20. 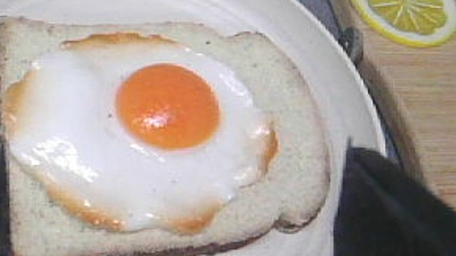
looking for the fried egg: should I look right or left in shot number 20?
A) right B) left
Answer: B)
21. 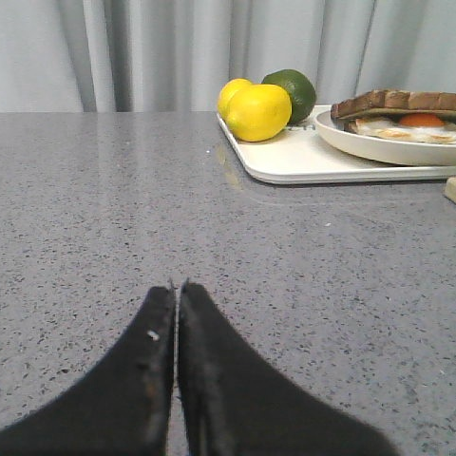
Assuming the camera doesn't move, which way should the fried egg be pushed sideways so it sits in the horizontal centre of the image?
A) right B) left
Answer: B)
